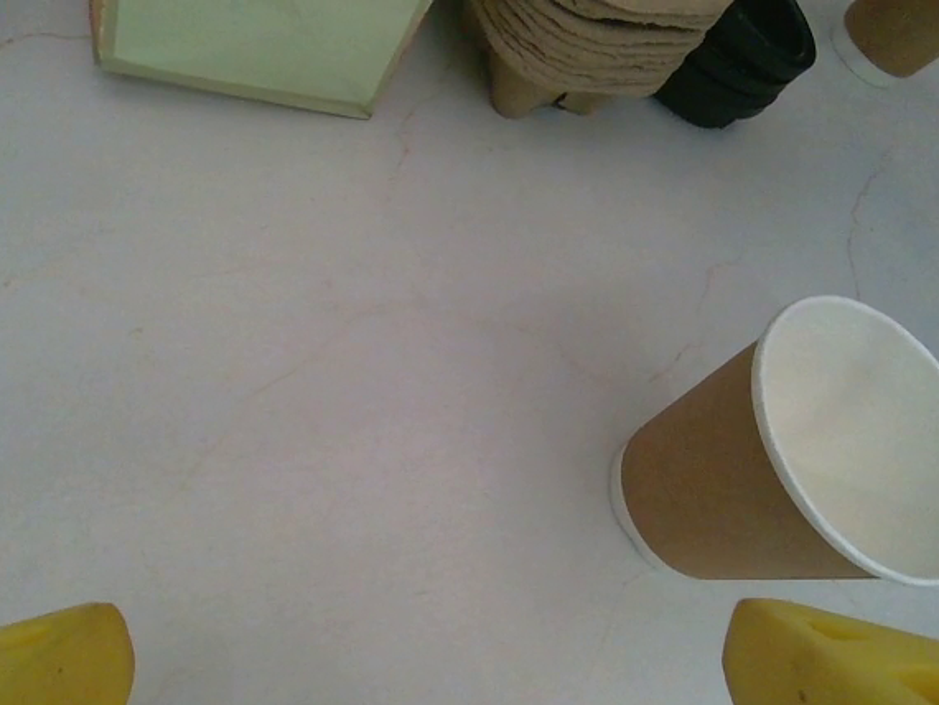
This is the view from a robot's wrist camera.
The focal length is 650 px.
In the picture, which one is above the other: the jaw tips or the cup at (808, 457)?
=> the cup at (808, 457)
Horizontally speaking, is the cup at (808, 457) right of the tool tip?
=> yes
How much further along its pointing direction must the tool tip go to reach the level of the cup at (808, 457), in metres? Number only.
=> 0.139
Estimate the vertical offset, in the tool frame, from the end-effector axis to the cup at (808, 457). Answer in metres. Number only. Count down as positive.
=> 0.053
